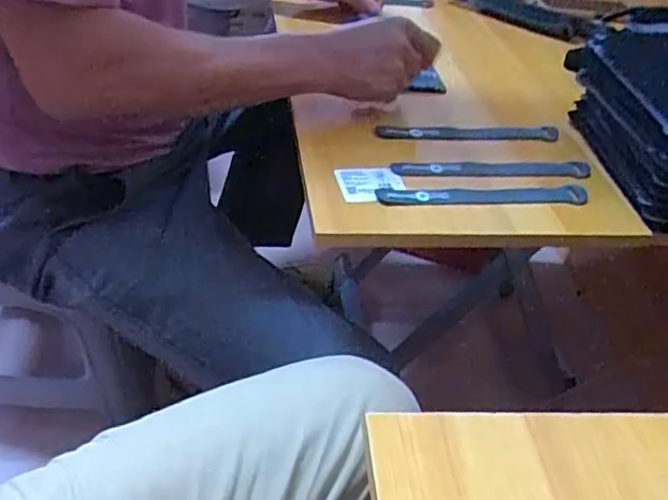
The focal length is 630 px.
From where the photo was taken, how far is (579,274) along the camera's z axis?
2.775 ft

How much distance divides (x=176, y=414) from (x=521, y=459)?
23.0 centimetres

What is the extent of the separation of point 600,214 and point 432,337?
1.286 feet

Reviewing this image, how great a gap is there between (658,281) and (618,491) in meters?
0.565

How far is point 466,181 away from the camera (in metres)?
0.588

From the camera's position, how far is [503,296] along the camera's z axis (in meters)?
0.875

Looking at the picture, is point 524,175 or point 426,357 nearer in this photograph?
point 524,175

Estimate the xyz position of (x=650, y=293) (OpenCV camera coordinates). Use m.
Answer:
(0.425, 0.058, 0.849)

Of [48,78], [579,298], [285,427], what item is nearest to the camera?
[285,427]

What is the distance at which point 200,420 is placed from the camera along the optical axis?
43.0 centimetres

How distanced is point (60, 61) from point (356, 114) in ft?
1.029

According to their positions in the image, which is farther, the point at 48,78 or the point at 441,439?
the point at 48,78

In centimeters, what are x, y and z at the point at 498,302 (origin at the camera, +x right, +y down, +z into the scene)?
(23.0, 7.3, 87.9)

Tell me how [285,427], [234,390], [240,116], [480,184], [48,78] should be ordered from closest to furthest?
[285,427] → [234,390] → [48,78] → [480,184] → [240,116]

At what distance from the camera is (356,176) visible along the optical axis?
571 mm

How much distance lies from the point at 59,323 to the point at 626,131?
67.1 cm

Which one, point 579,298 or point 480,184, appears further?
point 579,298

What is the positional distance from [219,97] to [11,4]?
0.650 feet

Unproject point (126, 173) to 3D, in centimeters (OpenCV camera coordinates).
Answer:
(-21.9, -8.1, 66.7)

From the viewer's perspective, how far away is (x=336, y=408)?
0.434m

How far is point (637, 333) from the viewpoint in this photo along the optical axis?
87.0 cm

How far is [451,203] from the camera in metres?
0.568

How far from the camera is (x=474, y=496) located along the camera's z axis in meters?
0.342
